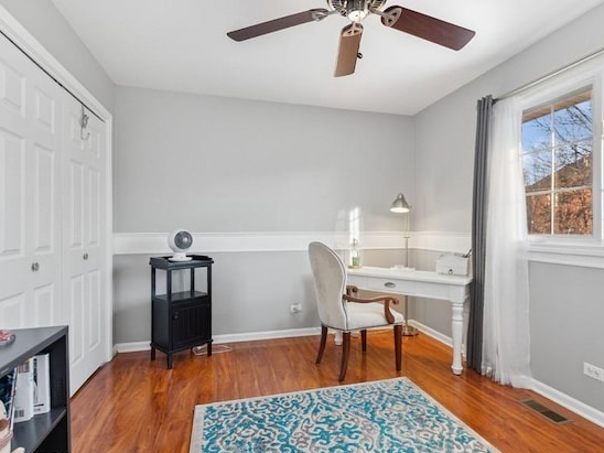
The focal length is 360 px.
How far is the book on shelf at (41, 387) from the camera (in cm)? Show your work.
Edges: (41, 354), (42, 413)
Real size ≈ 22.8 cm
Size in pixels = √((42 − 41)² + (413 − 354)²) = 59 px
Depth = focal length × real size ÷ size in pixels = 360 × 22.8 ÷ 59 = 139.1 cm
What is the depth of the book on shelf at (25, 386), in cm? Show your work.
Edges: (25, 361), (24, 421)
Real size ≈ 22.5 cm
Size in pixels = √((25 − 24)² + (421 − 361)²) = 60 px
Depth = focal length × real size ÷ size in pixels = 360 × 22.5 ÷ 60 = 135.0 cm
